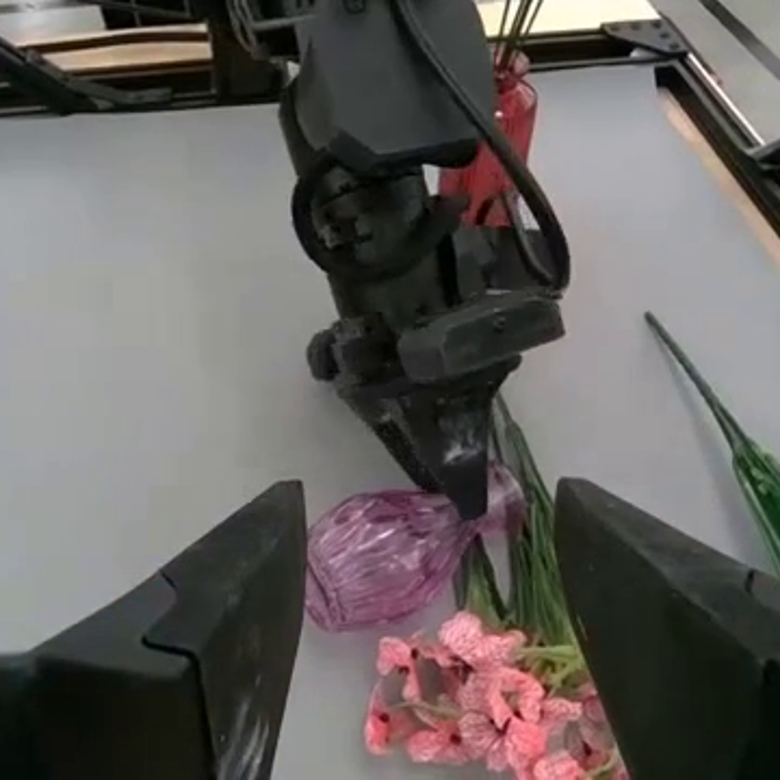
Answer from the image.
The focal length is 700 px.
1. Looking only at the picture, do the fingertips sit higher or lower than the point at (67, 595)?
higher
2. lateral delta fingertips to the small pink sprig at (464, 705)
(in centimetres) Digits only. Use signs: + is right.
2.8
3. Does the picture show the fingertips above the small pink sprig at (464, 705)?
yes
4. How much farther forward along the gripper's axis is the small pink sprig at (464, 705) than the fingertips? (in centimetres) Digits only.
12.1
